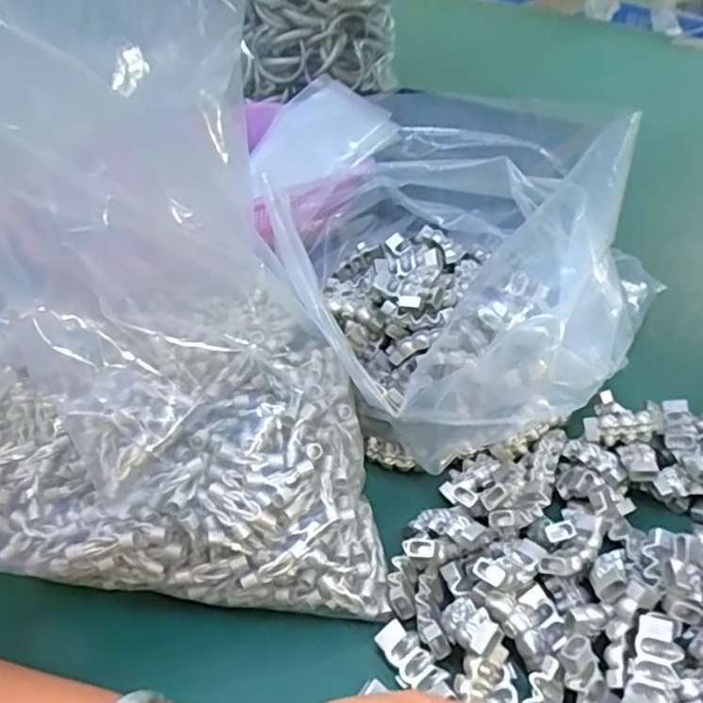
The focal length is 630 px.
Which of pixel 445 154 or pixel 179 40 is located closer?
pixel 179 40

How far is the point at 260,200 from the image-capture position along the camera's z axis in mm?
502

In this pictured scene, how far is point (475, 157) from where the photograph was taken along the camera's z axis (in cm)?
48.1

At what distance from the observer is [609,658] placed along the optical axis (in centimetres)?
28.8

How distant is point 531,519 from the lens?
33.9cm

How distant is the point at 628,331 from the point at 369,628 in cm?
22.6

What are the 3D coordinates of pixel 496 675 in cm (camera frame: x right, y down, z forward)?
(6.7, 15.0, 29.1)

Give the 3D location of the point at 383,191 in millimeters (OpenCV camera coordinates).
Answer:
(27, -139, 547)

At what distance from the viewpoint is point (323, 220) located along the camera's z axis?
0.532 m

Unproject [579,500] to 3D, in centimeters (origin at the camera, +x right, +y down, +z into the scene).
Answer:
(13.2, 8.6, 36.3)

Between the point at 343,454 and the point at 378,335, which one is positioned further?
the point at 378,335

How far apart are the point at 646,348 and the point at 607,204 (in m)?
0.175

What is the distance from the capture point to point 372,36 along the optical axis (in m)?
0.753

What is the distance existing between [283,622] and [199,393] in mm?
126

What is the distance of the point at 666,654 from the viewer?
0.921 ft

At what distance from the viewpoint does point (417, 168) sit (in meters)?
0.505

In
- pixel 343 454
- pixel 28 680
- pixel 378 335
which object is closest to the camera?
pixel 28 680

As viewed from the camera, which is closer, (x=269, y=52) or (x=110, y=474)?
(x=110, y=474)

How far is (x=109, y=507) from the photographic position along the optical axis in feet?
1.023

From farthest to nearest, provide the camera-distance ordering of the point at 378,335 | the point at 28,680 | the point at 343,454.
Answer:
the point at 378,335 > the point at 343,454 > the point at 28,680

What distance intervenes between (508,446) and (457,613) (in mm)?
120

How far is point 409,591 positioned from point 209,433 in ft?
0.425

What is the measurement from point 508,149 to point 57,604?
16.42 inches
